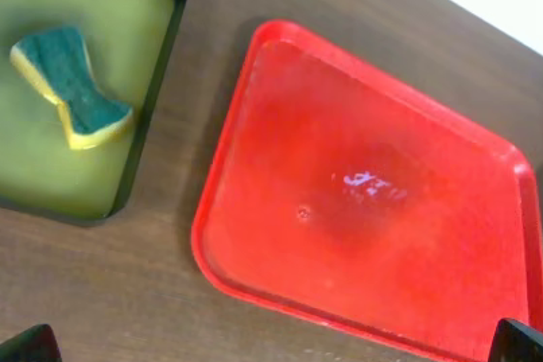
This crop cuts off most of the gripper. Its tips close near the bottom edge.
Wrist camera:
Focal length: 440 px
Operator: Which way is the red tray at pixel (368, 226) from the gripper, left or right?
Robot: right
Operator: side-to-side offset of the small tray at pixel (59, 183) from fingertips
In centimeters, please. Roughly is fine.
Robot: left 16
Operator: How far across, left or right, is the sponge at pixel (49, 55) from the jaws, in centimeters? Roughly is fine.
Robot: left 17
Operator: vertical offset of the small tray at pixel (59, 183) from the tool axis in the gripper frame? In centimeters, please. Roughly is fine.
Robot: down 6
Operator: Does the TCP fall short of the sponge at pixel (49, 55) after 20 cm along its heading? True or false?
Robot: True.
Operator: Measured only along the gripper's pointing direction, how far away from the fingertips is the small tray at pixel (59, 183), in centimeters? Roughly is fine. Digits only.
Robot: 22
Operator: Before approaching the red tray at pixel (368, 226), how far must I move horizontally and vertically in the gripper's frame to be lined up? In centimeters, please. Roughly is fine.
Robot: right 9, down 15
